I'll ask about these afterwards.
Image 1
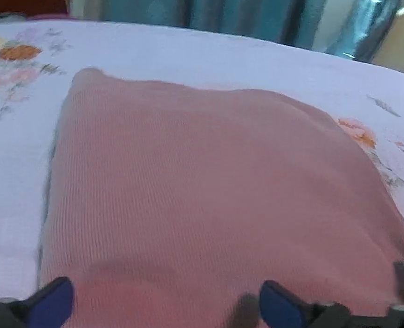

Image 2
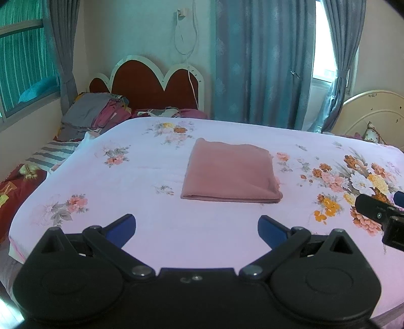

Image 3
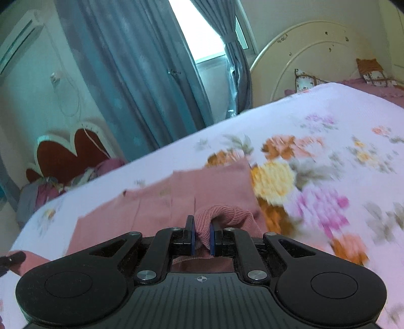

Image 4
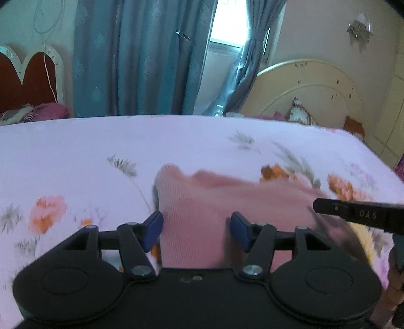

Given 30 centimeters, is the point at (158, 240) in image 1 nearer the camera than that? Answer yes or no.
Yes
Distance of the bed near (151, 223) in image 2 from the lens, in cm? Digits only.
41.6
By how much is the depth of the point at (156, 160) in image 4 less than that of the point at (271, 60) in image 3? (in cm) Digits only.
91.7
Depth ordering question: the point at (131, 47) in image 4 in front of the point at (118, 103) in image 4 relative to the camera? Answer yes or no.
Yes
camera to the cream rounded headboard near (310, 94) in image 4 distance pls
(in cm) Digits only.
126.0
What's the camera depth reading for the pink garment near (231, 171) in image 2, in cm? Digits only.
52.9
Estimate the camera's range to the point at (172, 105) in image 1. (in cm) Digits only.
26.7
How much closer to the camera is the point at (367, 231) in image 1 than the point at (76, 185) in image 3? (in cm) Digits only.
118.0
